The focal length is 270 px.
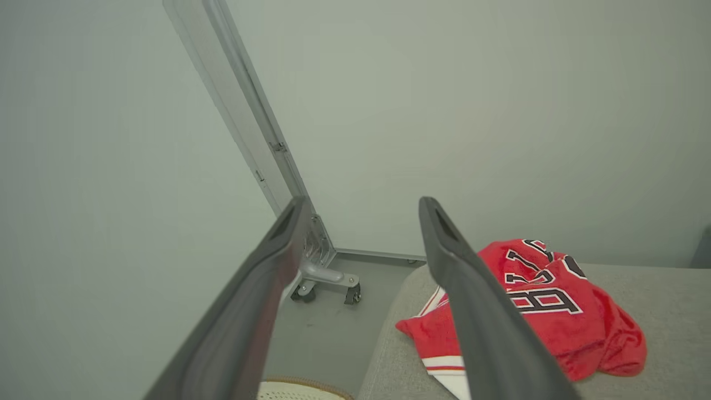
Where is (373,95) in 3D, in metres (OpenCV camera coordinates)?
(0.042, -0.220, 0.621)

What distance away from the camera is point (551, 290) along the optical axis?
273mm

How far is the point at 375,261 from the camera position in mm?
975

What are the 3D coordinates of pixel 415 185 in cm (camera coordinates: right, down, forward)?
(15.7, -1.4, 71.2)

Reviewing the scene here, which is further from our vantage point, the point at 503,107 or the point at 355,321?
the point at 355,321

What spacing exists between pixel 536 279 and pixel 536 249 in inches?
1.68

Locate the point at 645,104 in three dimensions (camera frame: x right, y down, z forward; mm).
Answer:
(491, -146, 433)

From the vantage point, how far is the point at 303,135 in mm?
767

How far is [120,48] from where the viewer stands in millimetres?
482

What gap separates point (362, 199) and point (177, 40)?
1.930 feet

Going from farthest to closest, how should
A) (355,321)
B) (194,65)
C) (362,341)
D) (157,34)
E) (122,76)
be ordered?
(355,321) → (362,341) → (194,65) → (157,34) → (122,76)

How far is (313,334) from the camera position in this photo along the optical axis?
31.67 inches

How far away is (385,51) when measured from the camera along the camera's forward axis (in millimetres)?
560

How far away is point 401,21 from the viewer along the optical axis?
51.8 cm

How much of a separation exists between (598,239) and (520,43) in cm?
46.7

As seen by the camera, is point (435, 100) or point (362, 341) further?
point (362, 341)

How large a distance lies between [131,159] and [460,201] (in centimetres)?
72.2

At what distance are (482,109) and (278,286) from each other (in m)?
0.579

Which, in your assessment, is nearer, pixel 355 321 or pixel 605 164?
pixel 605 164

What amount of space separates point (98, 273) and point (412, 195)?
0.679 metres

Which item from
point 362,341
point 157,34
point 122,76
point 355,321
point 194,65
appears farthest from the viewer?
point 355,321

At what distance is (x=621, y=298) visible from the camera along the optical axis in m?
0.304

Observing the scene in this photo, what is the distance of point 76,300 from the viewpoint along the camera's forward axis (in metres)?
0.427
